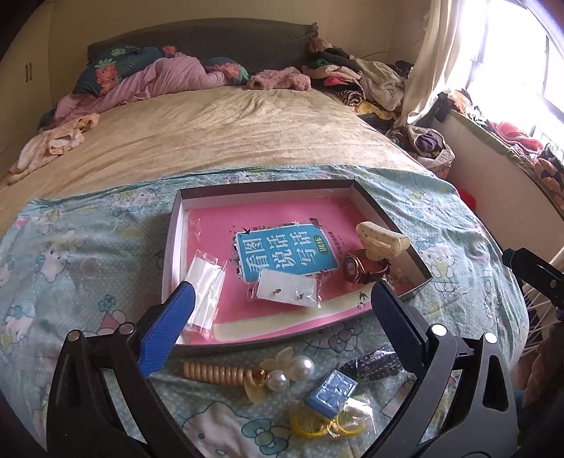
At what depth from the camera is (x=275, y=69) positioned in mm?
1512

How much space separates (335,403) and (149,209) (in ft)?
1.146

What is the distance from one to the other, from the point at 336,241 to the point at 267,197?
0.128 metres

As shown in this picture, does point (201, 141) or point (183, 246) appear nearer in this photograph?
point (183, 246)

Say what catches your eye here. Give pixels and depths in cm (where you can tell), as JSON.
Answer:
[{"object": "shallow grey box", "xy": [391, 225]}, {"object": "beige blanket", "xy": [211, 127], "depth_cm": 58.2}, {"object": "blue box", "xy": [331, 394], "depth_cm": 13.6}, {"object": "pearl hair tie", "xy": [246, 373]}, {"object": "clear bag", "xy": [206, 282]}, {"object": "dark beaded bag", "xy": [373, 363], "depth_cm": 16.4}]

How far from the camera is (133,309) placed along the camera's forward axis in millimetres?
186

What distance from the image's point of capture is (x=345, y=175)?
437 mm

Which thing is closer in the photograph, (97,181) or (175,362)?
(175,362)

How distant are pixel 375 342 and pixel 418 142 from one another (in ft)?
4.937

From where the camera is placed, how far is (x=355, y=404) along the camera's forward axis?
0.146 m

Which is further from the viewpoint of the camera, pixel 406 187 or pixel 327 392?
pixel 406 187

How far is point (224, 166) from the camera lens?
41.5 centimetres

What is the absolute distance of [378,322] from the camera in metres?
0.218

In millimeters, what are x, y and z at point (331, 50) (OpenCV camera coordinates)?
(431, -1510, 1397)

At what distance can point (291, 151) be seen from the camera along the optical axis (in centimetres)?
51.2

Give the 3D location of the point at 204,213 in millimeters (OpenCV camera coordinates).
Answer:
(-114, -17, 310)

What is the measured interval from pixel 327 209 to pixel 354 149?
0.336 meters

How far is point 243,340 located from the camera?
0.186m
